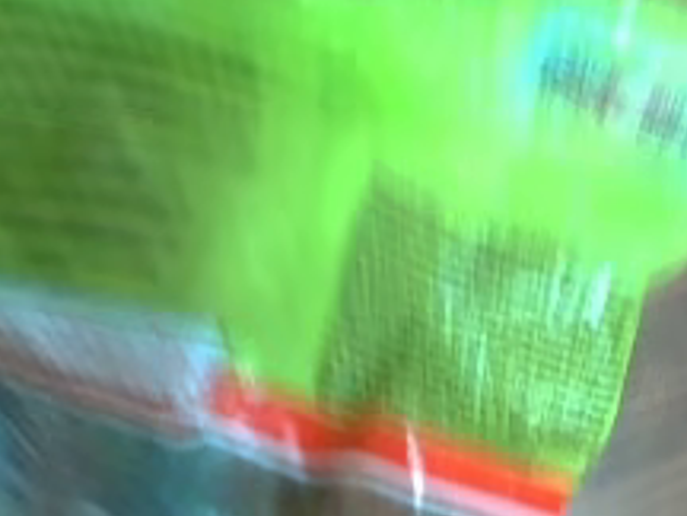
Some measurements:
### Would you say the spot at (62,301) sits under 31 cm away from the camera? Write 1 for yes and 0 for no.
1

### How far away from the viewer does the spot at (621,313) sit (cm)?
18.7

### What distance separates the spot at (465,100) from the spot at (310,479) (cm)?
6.6

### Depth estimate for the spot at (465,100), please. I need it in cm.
17.2

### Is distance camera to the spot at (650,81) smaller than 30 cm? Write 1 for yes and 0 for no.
1

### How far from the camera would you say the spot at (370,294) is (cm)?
16.8

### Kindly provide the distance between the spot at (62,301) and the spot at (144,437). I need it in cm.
2.6

